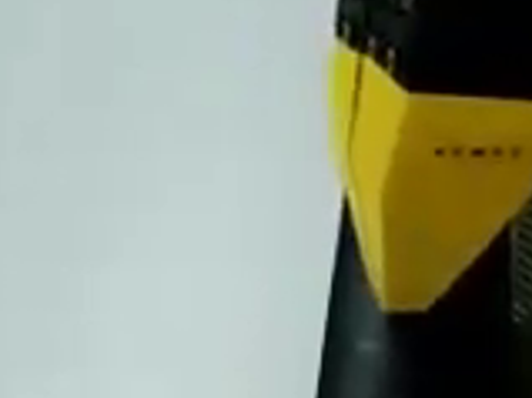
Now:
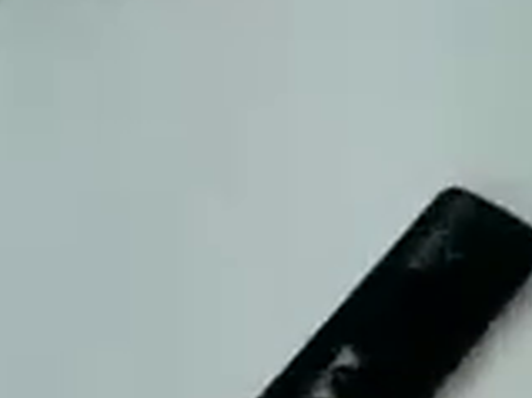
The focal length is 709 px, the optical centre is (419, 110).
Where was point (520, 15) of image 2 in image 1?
out of view
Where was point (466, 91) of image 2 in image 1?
out of view
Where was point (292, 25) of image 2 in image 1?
out of view
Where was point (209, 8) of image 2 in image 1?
out of view
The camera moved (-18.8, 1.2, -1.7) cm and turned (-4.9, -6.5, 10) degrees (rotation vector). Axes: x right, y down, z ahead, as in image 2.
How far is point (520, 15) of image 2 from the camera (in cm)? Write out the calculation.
In image 1: out of view, so can't triangulate
Estimated depth ≈ 27.4 cm
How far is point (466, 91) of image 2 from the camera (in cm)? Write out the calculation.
In image 1: out of view, so can't triangulate
Estimated depth ≈ 25.4 cm
